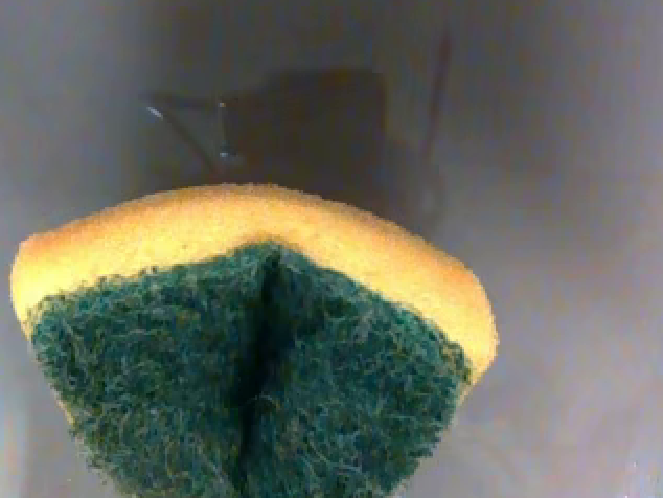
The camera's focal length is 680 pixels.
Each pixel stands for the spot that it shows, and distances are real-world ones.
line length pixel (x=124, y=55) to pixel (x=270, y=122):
3 cm.
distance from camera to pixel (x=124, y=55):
12 cm.
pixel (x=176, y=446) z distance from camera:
8 cm.
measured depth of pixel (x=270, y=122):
12 cm.
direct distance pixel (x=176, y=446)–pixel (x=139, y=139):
6 cm.
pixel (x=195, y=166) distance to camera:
12 cm.
